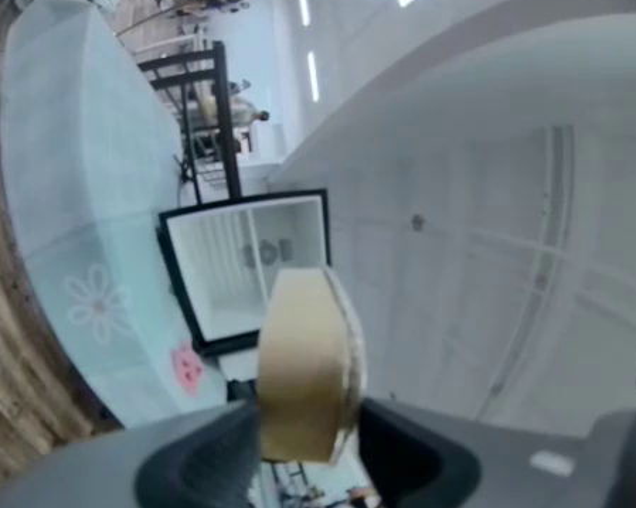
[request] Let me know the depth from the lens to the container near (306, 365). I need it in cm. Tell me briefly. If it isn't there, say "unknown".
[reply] Estimated at 8.4 centimeters.
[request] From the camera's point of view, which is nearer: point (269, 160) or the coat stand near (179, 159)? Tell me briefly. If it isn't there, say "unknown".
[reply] unknown
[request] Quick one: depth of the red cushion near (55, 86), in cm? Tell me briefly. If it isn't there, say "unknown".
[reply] unknown
